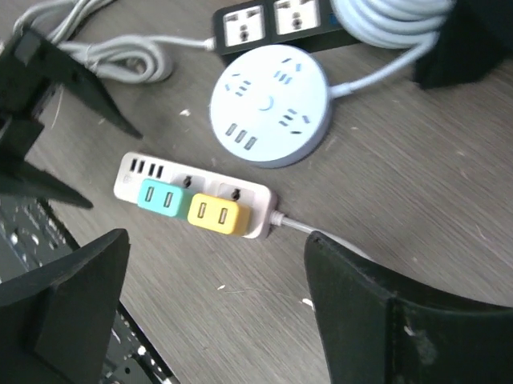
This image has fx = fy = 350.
(1) Which item is closer to the fingertips of the robot's gripper, the white power strip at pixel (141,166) or the yellow plug at pixel (216,214)?
Solution: The yellow plug
(2) Is a 5.1 in forward movement of the gripper going to overshoot the teal plug at pixel (164,199) with the fingertips? Return a boolean.
Solution: True
(3) Which horizontal direction in the frame should the gripper slide to line up with the teal plug at pixel (164,199)?
Solution: Left
